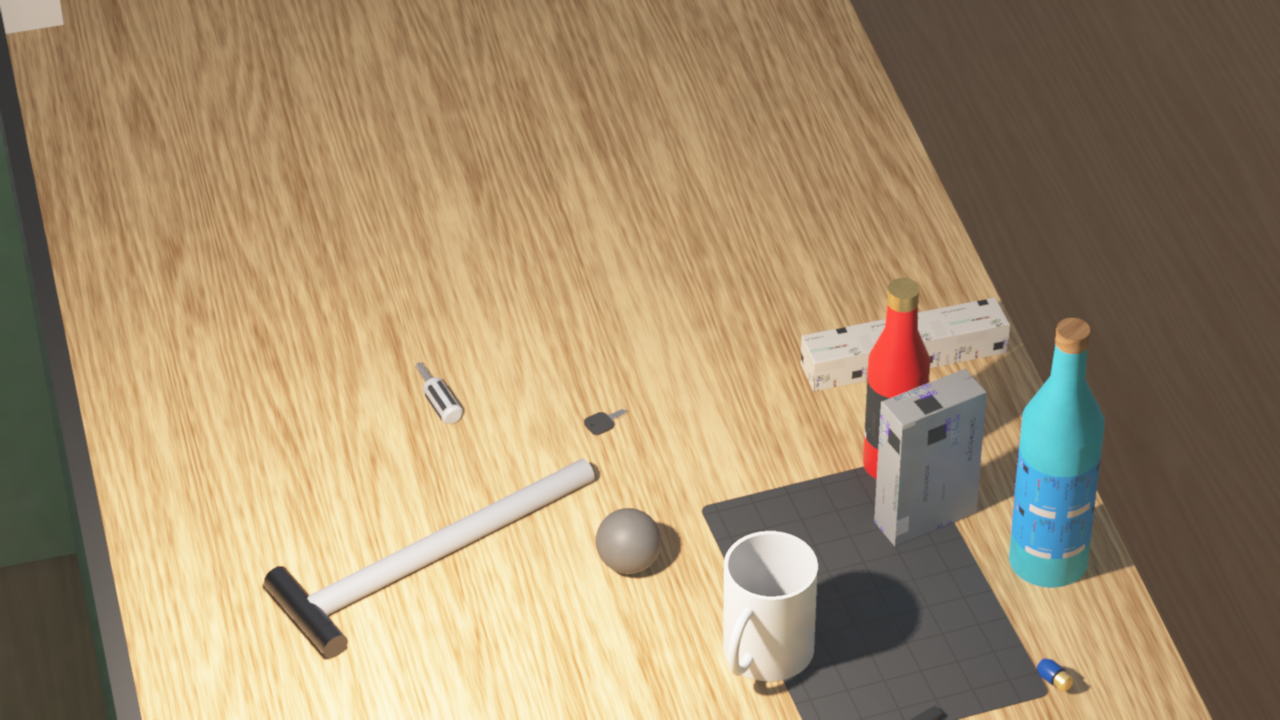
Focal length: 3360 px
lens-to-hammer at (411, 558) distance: 321 cm
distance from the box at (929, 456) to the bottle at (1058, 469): 14 cm
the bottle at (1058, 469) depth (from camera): 309 cm
